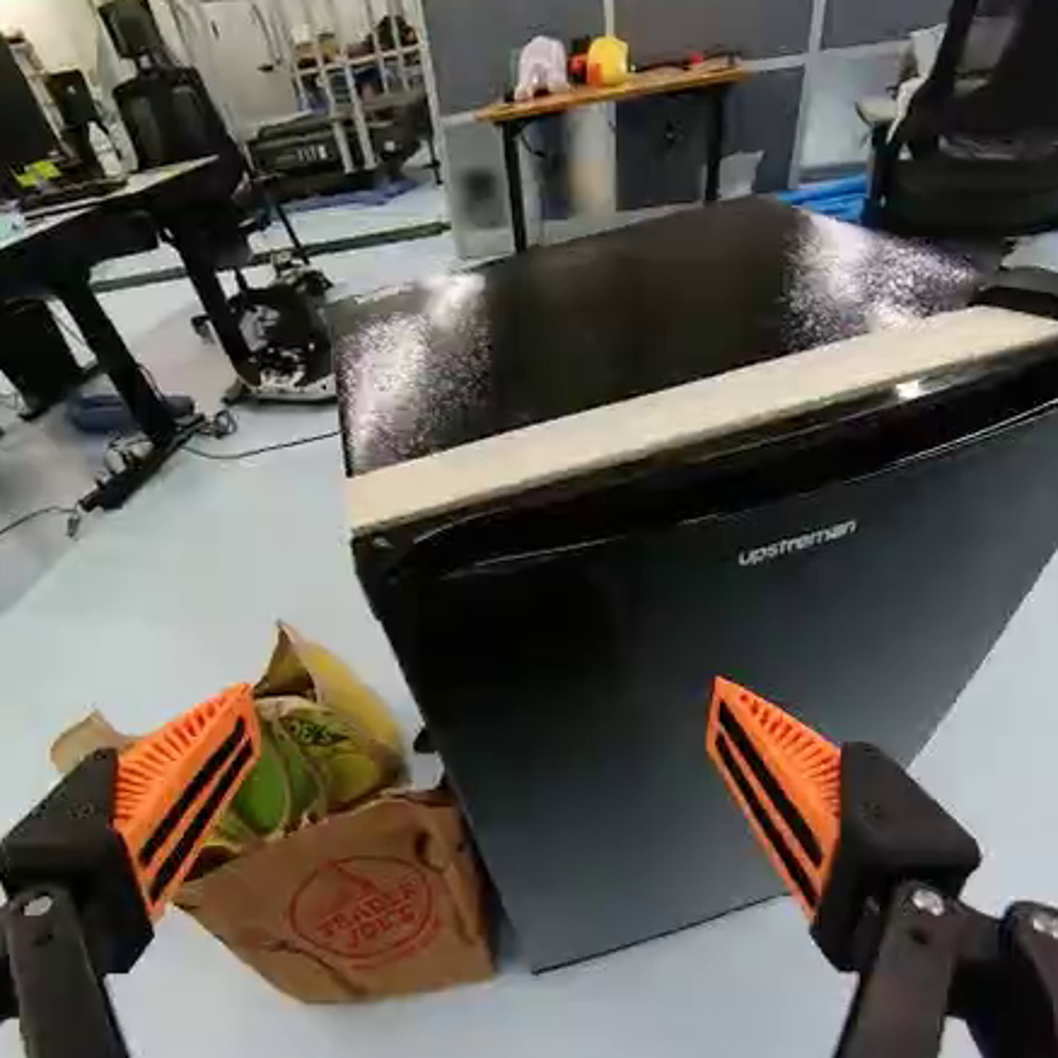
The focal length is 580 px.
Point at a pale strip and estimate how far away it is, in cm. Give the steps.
Position in the image: (721, 419)
Endpoints: (347, 505), (1052, 319)
Size in the image = √((1052 − 347)² + (505 − 319)²) = 729 px
True size ≈ 41.4 cm
Distance = focal length × true size / size in the image = 580 × 41.4 / 729 = 32.9 cm
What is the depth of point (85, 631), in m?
1.529
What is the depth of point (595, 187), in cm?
284.6
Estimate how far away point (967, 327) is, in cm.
33.3
